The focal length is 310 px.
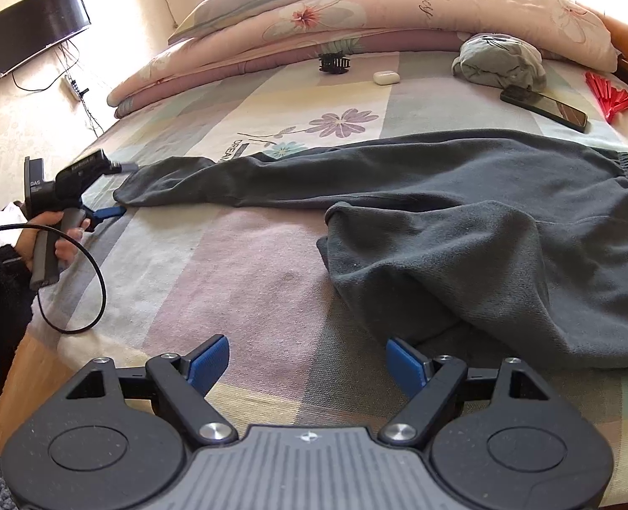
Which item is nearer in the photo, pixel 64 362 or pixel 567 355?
pixel 567 355

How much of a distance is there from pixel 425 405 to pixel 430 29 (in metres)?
0.89

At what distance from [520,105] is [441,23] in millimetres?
386

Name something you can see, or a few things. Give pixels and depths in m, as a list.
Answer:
- patchwork bed cover [244,274]: 0.286 m
- grey sweatpants [467,215]: 0.189 m

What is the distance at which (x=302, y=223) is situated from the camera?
0.32 metres

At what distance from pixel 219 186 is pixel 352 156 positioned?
165 millimetres

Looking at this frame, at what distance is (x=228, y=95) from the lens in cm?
74.7

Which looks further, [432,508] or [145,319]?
[145,319]

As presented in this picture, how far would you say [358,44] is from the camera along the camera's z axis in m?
0.73

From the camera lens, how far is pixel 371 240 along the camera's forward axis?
0.22m

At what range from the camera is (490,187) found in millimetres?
264

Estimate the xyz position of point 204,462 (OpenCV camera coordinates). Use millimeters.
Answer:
(-21, 39, 47)

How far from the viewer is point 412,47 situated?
68.2cm

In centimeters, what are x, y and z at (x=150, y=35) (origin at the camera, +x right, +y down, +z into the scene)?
(-123.3, -170.6, 172.4)

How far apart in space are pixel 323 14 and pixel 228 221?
69.4 centimetres

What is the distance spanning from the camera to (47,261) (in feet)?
0.94

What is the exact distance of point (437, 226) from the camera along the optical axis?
20.3 centimetres

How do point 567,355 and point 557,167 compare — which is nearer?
point 567,355
